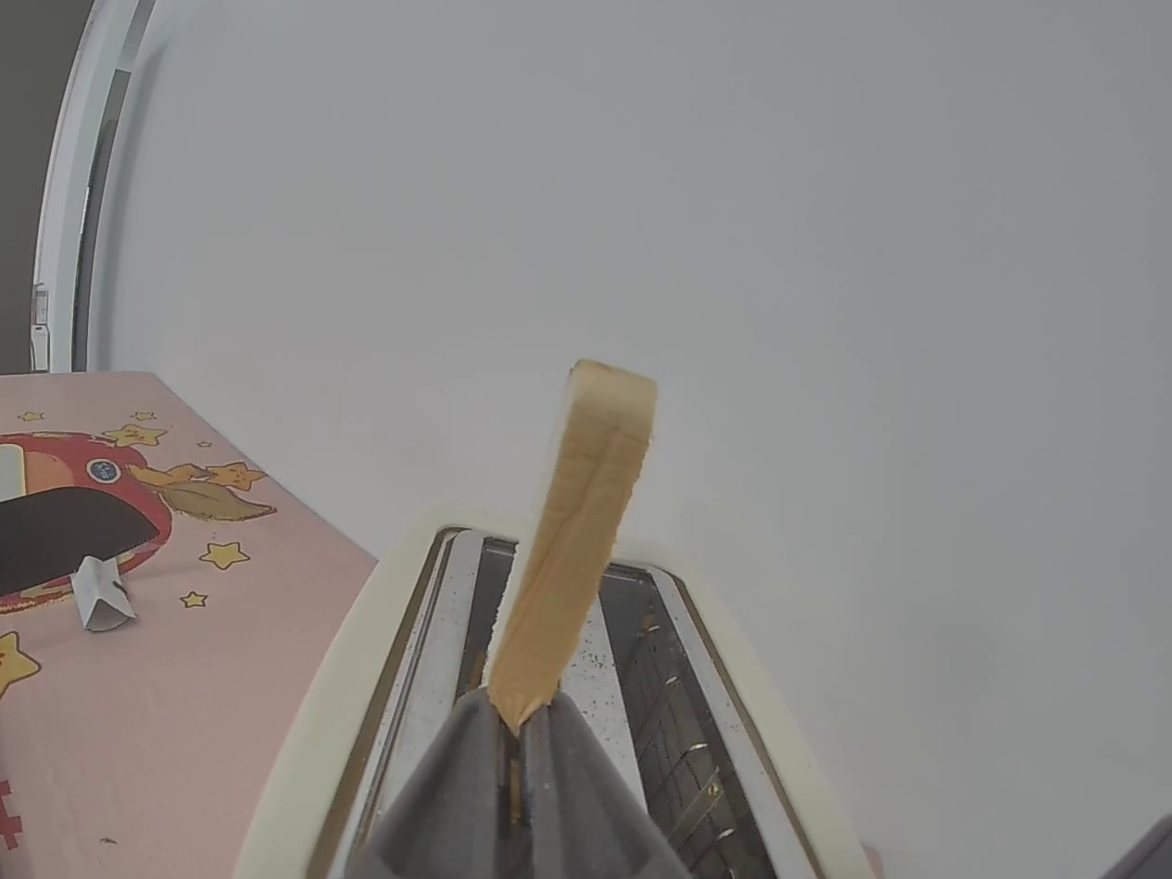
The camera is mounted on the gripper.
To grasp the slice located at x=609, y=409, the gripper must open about 1.3cm.
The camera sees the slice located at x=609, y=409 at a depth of 6.4cm.
